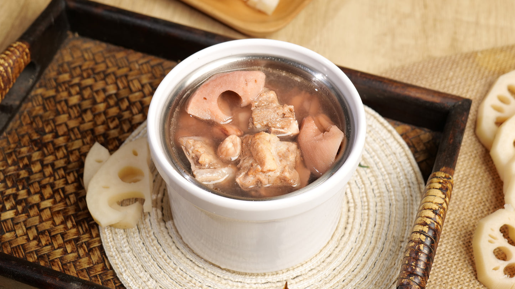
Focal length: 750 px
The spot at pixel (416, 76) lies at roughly 62.8 centimetres from the camera.
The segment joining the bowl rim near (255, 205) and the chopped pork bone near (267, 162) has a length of 3.2 centimetres.
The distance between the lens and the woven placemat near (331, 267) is 49.1 centimetres.
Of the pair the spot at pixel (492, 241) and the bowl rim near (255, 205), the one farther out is the spot at pixel (492, 241).
